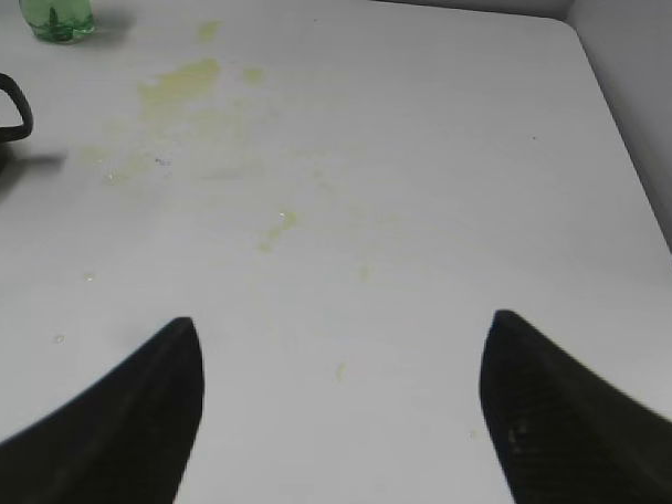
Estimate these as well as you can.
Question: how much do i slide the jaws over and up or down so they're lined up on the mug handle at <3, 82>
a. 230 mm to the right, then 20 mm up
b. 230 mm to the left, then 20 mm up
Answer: b

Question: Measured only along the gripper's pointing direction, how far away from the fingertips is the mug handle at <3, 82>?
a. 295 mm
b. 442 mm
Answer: a

